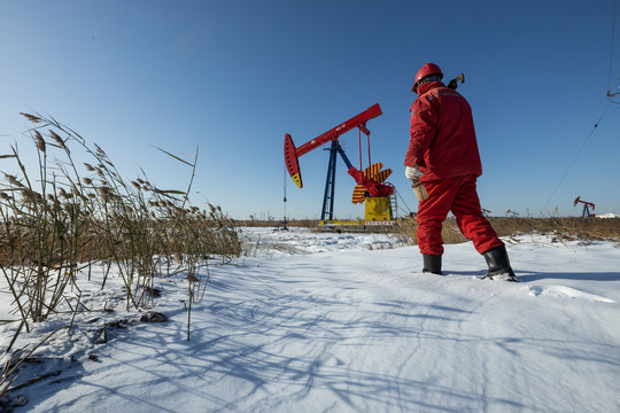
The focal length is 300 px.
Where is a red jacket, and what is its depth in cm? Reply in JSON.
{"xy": [442, 134], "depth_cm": 249.4}
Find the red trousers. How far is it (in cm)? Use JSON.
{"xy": [460, 209], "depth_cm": 245.9}
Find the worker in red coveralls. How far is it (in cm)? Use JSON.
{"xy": [448, 173], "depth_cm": 239.7}
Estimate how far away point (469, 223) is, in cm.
241.3
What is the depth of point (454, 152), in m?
2.420
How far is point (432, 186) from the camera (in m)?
2.509
